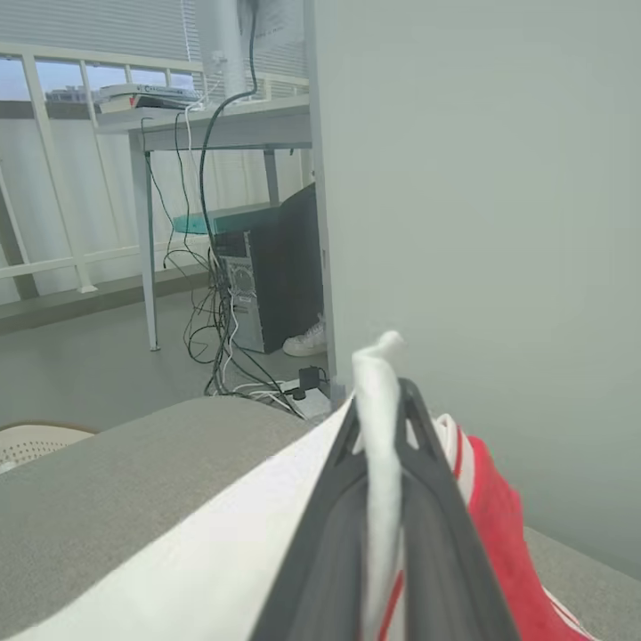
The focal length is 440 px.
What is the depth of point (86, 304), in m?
1.639
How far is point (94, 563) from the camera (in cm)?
36.2
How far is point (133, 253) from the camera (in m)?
1.769
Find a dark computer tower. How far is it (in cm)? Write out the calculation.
Location: (267, 241)
Opposite edges: (263, 208), (289, 337)
Size in pixels = sqrt((289 - 263)^2 + (337 - 208)^2) = 132 px
True size: about 39.6 cm
Depth = focal length * true size / size in pixels = 440 * 39.6 / 132 = 132.0 cm
